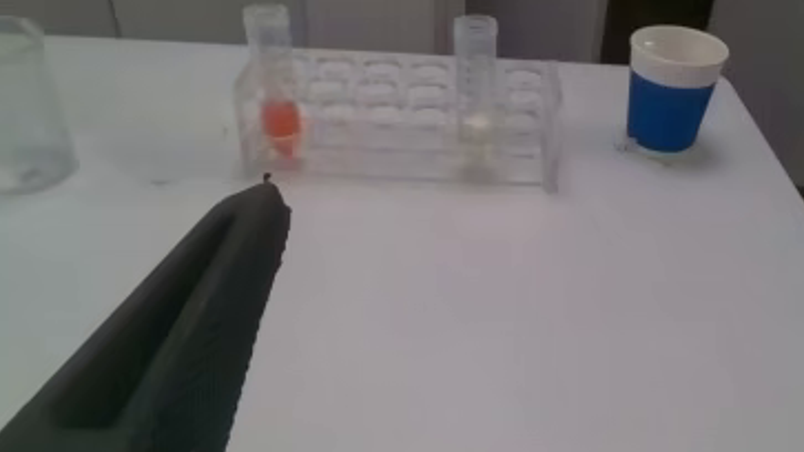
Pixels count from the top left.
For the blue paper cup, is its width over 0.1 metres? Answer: no
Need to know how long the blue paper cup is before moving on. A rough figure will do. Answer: about 0.11 metres
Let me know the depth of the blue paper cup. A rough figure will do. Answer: about 0.59 metres
